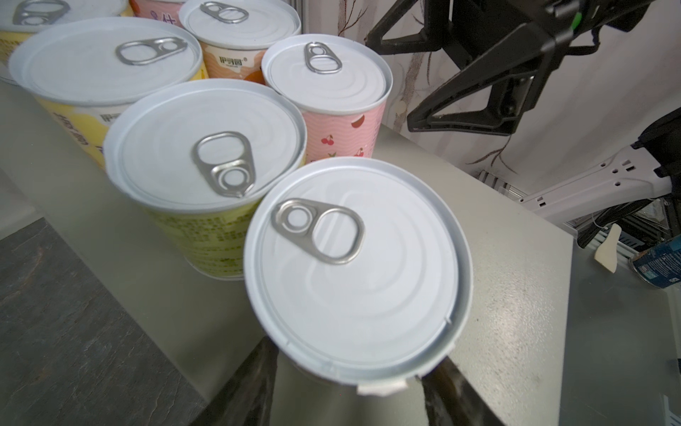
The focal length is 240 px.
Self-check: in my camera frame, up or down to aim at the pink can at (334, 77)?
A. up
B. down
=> A
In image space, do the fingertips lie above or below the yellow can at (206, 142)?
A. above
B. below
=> B
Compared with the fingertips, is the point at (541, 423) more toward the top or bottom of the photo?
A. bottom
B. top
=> A
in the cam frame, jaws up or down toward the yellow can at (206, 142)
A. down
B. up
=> B
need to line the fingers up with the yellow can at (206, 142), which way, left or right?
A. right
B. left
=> B
